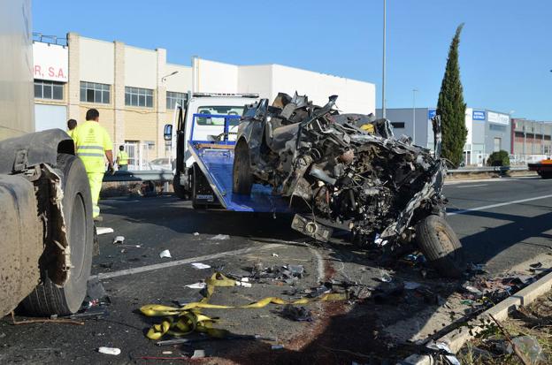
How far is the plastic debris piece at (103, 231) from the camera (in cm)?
791.6
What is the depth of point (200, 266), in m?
6.00
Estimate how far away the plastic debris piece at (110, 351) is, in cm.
347.5
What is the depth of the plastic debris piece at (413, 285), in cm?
554.3
